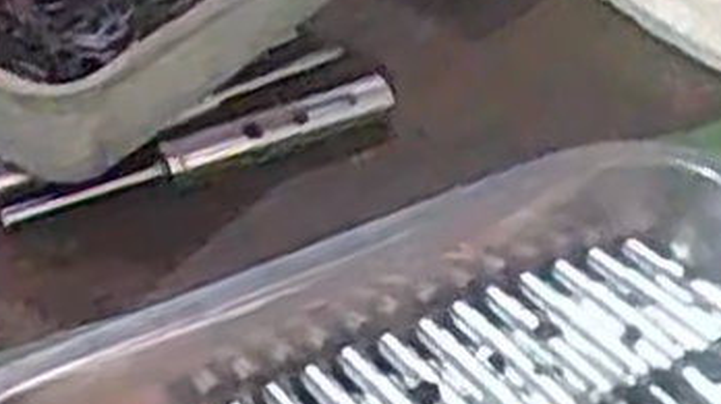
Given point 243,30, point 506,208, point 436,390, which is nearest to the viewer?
point 436,390

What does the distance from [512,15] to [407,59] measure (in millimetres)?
60

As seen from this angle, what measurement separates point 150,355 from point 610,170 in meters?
0.153

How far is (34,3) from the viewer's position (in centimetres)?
57.0

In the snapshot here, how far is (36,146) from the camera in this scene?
489mm

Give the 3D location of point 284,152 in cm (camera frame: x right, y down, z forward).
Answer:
(-2.7, -1.8, 52.8)

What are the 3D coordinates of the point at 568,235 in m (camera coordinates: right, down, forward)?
(0.064, 0.010, 0.472)

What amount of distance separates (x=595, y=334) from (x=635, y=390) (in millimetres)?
22

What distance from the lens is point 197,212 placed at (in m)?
0.510

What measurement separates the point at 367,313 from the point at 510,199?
0.184ft

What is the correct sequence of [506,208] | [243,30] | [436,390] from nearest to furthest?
[436,390] < [506,208] < [243,30]

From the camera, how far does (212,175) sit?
518 millimetres

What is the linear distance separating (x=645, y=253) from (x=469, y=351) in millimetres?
71

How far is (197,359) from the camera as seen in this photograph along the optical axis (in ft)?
1.392

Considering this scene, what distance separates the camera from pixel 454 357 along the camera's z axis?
1.419 ft

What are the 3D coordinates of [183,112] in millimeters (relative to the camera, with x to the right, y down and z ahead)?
(-62, -32, 526)

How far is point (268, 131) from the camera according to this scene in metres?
0.525

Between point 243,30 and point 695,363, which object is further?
point 243,30

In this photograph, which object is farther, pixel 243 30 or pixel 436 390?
pixel 243 30

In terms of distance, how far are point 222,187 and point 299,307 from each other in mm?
94

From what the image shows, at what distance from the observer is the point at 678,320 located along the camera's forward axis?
0.447 m

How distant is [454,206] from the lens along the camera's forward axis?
1.488 feet
